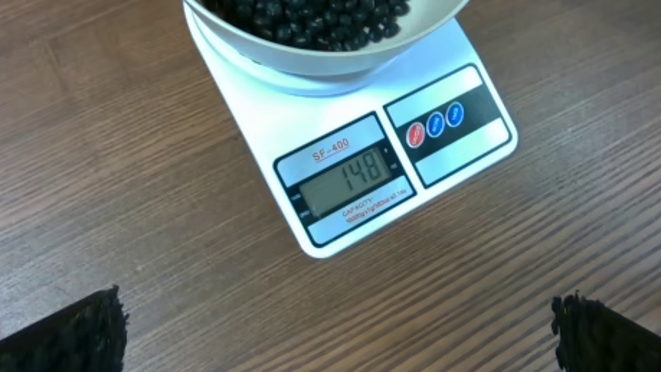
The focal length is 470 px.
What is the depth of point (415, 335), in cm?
27.4
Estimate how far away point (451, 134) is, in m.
0.285
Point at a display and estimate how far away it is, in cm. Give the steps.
Location: (362, 172)
Edge pixels: (307, 202), (383, 160)
Size in the image = √((383 - 307)² + (202 - 160)²) = 87 px
True size ≈ 5.0 cm
Distance = focal length × true size / size in the image = 470 × 5.0 / 87 = 27.0 cm
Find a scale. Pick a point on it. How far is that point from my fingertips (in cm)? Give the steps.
Where the fingertips would meet: pixel (349, 319), depth ≈ 9.5 cm
Scale: pixel (369, 140), depth ≈ 27.5 cm
Ahead = object depth - fingertip depth = 27.5 - 9.5 = 18.0 cm
Right of the fingertips ≈ 1.0 cm
Down from the fingertips ≈ -4.2 cm
Distance = √(ahead² + right² + down²) = √(18.0² + 1.0² + (-4.2)²) = 18.5 cm
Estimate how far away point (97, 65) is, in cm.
28.1
